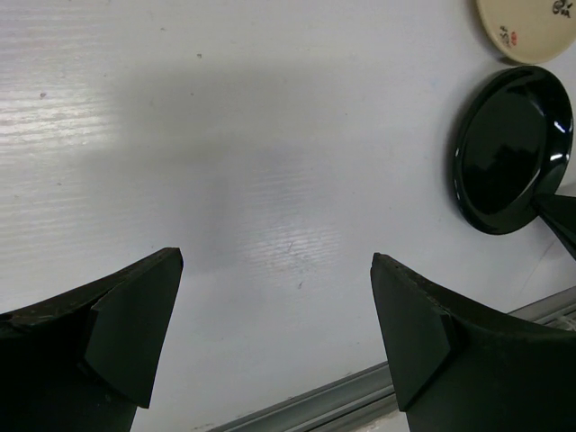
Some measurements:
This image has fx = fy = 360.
[request] In this wrist-cam shot, is the cream plate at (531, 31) right of the fingers? (Y/N)
[reply] Y
[request] How far in the gripper's pointing direction does the cream plate lie beyond the fingertips?
[reply] That'd be 23.8cm.
